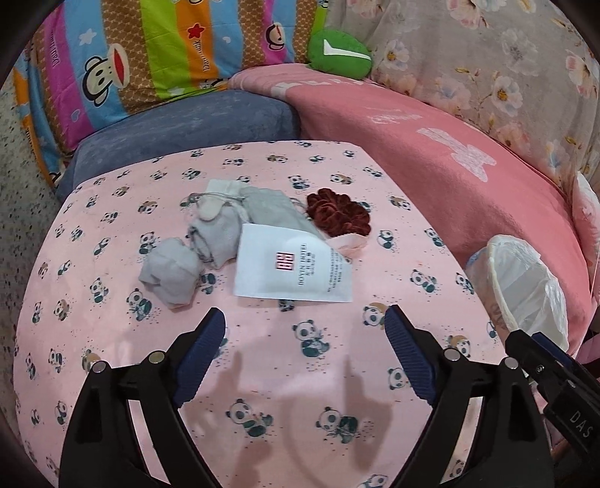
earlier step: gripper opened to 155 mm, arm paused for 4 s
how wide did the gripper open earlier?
155 mm

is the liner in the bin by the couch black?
no, it's white

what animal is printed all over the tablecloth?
pandas

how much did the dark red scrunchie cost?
can't tell from the photo

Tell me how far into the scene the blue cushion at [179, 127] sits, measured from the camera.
The depth is 48.2cm.

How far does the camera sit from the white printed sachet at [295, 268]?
Roughly 19.8cm.

